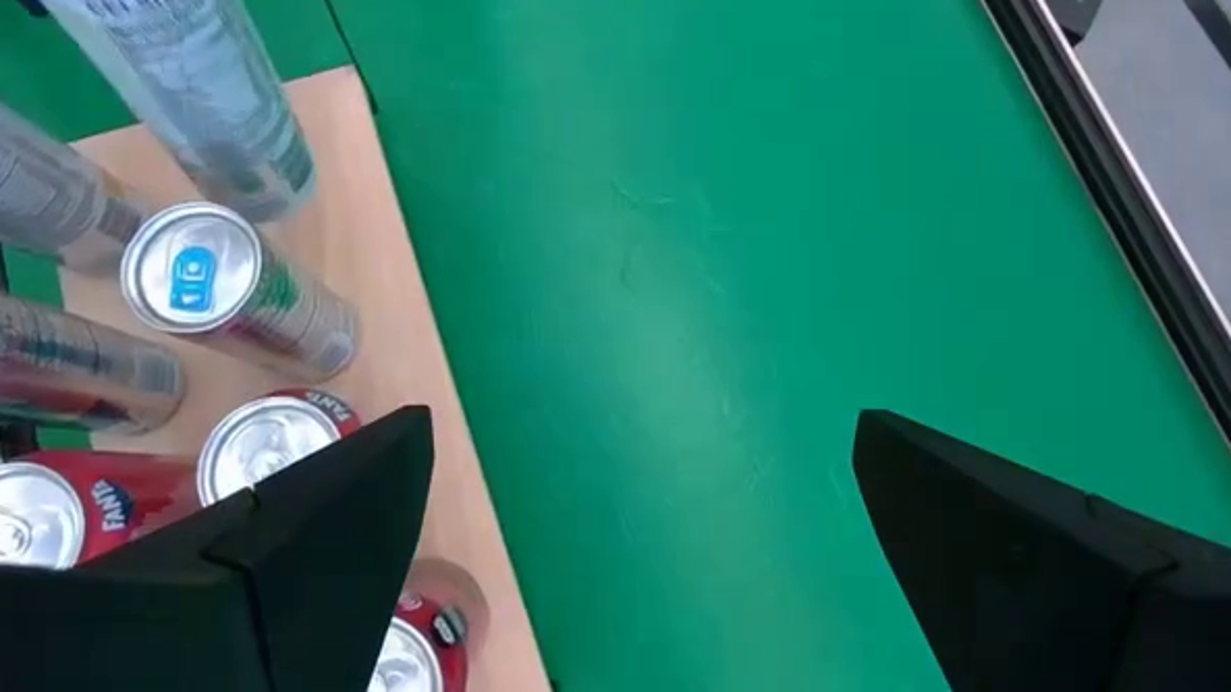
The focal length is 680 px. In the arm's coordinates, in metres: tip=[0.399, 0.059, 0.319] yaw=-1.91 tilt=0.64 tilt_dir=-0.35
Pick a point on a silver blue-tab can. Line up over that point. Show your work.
Silver blue-tab can: at (154, 17)
Where the gripper would land: (595, 497)
Gap right in the image ~ -0.154 m
Gap up in the image ~ 0.148 m
Image right, in the arm's axes = (cos(yaw), sin(yaw)) = (cos(-1.91), sin(-1.91)) = (-0.333, -0.943)
Image up, in the arm's axes = (-sin(yaw), cos(yaw)) = (0.943, -0.333)
Move = gap right * image right + gap up * image up = -0.154 * (-0.333, -0.943) + 0.148 * (0.943, -0.333) = (0.191, 0.096) m
New position = tip + move = (0.399, 0.059) + (0.191, 0.096) = (0.590, 0.155) m
Distance to move = sqrt(0.191**2 + 0.096**2) = 0.214 m
Lined up already (within 0.02 m)? 0.214 >= 0.02, so no
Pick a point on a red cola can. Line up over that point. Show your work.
Red cola can: at (297, 420)
Where the gripper would land: (595, 497)
Gap right in the image ~ -0.117 m
Gap up in the image ~ 0.022 m
Image right, in the arm's axes = (cos(yaw), sin(yaw)) = (cos(-1.91), sin(-1.91)) = (-0.333, -0.943)
Image up, in the arm's axes = (-sin(yaw), cos(yaw)) = (0.943, -0.333)
Move = gap right * image right + gap up * image up = -0.117 * (-0.333, -0.943) + 0.022 * (0.943, -0.333) = (0.060, 0.103) m
New position = tip + move = (0.399, 0.059) + (0.060, 0.103) = (0.459, 0.162) m
Distance to move = sqrt(0.060**2 + 0.103**2) = 0.119 m
Lined up already (within 0.02 m)? 0.119 >= 0.02, so no
